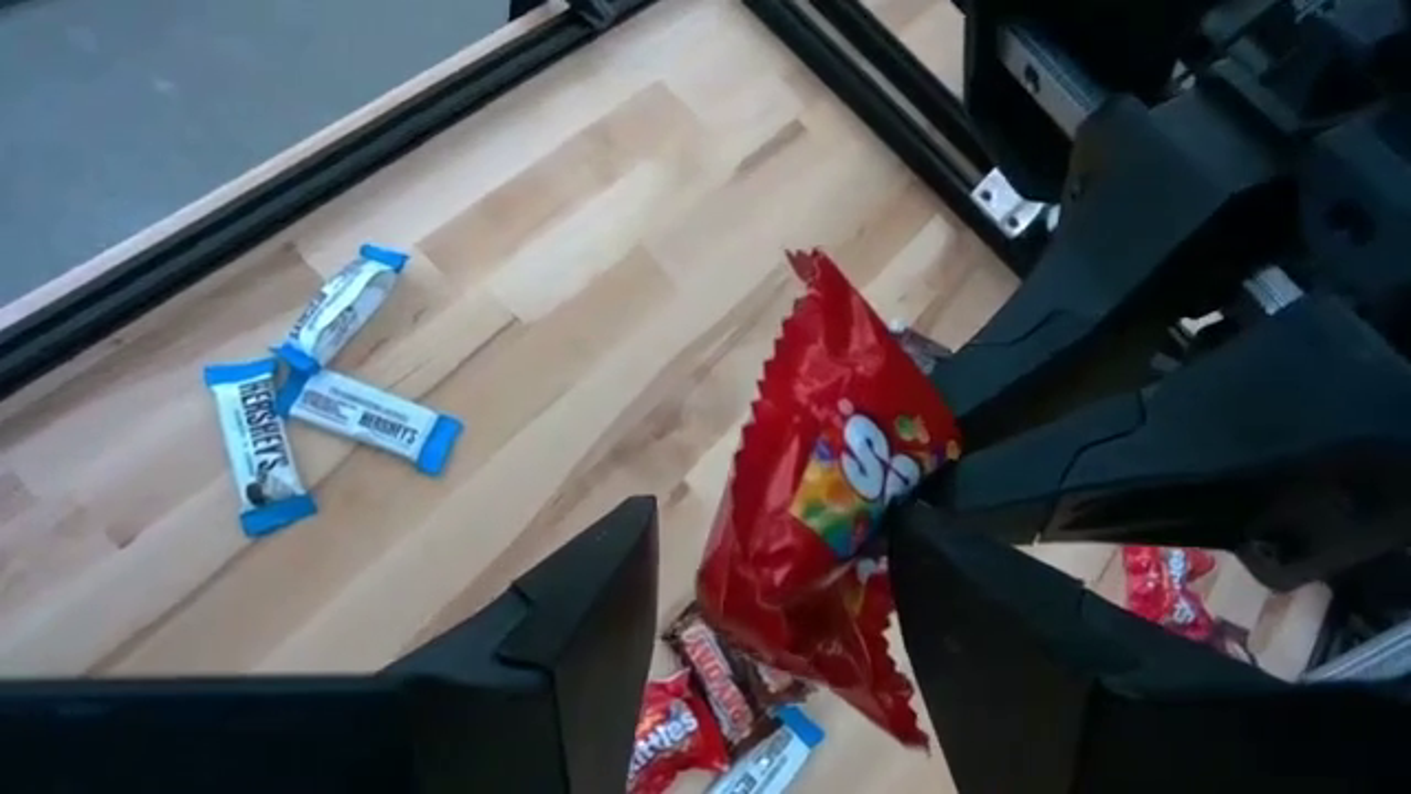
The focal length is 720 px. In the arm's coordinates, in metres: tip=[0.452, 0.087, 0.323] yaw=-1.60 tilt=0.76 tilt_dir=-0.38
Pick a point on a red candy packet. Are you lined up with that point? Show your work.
Red candy packet: pixel (821, 519)
Going straight down, the gripper lands at: (777, 528)
Offset right in the picture ≈ -0.002 m
Offset up in the picture ≈ -0.002 m
Picture right, in the arm's axes = (cos(yaw), sin(yaw)) = (cos(-1.60), sin(-1.60)) = (-0.029, -1.000)
Picture up, in the arm's axes = (-sin(yaw), cos(yaw)) = (1.000, -0.029)
Move = offset right × picture right + offset up × picture up = -0.002 × (-0.029, -1.000) + (-0.002) × (1.000, -0.029) = (-0.002, 0.002) m
Target = tip + move = (0.452, 0.087) + (-0.002, 0.002) = (0.450, 0.089) m
Distance to move = √((-0.002)² + 0.002²) = 0.003 m
Lined up (within 0.02 m)? 0.003 < 0.02, so yes
